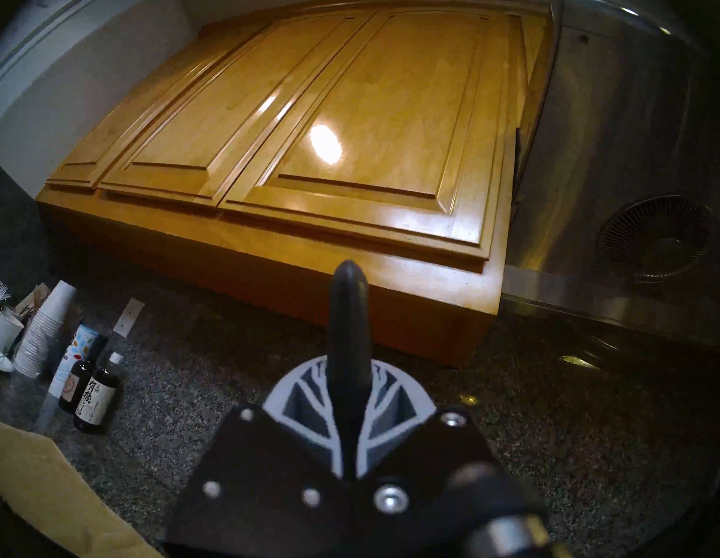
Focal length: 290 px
Camera-to-thin black handle located at (x=350, y=325) range?

From the lens, the thin black handle located at (x=350, y=325) is about 0.104 meters away.

Camera-to-point at (x=401, y=146) range?

From the lens, the point at (x=401, y=146) is about 0.444 meters away.

Camera-to-point at (x=510, y=330) range?

From the lens, the point at (x=510, y=330) is about 0.577 meters away.

Camera-to-point at (x=422, y=35) range?

From the lens, the point at (x=422, y=35) is about 0.652 meters away.

